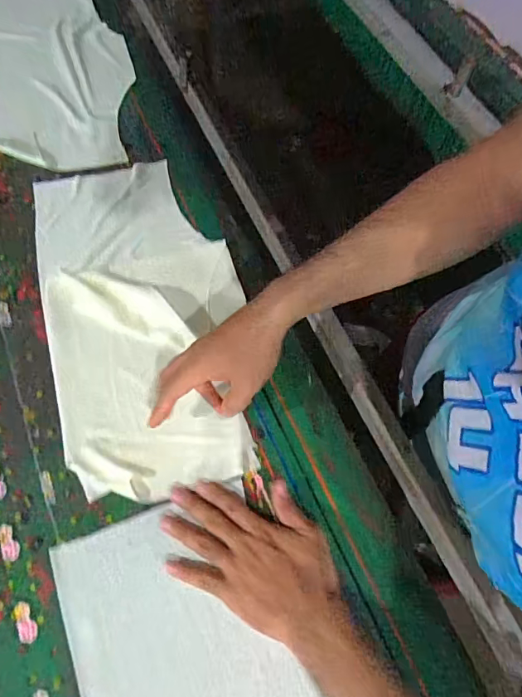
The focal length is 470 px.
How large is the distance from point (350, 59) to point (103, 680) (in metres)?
1.023

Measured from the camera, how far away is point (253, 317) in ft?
1.475

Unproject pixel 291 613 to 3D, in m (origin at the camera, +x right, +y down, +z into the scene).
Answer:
(0.027, 0.236, 0.420)

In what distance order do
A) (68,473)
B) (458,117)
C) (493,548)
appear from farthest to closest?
1. (458,117)
2. (68,473)
3. (493,548)

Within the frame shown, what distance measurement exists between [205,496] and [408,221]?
1.110ft

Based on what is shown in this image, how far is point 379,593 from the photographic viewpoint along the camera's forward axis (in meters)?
0.456

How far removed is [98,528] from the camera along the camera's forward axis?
0.488 metres

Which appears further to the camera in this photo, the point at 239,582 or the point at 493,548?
the point at 239,582

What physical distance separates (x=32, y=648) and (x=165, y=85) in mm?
798

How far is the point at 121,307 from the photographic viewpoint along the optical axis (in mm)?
587

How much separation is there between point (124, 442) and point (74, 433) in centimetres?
5.7

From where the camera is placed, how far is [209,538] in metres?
0.476

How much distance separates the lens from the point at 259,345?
44.9 centimetres

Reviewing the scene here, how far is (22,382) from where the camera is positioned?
54.7cm

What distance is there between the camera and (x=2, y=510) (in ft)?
1.612

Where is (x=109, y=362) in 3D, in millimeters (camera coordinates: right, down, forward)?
(-181, 16, 563)

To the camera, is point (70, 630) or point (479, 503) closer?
point (479, 503)

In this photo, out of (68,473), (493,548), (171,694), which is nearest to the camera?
(493,548)

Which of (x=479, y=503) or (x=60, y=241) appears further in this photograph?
(x=60, y=241)

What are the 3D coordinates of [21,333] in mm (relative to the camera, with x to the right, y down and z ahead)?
(-292, -18, 574)

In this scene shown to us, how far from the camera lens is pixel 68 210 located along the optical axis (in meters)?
0.660

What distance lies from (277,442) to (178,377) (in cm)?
14.5

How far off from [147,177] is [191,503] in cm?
46.0
